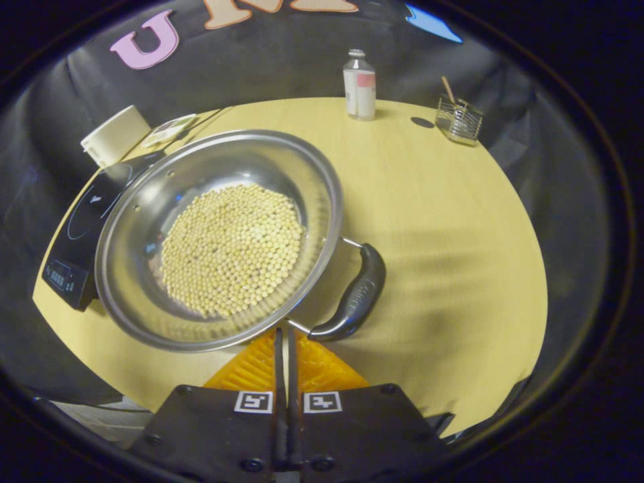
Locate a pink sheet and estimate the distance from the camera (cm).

Not in the image

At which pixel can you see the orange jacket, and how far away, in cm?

Not in the image

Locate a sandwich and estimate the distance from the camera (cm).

No sandwich in this image

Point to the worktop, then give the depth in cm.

445,221, 24.2 centimetres

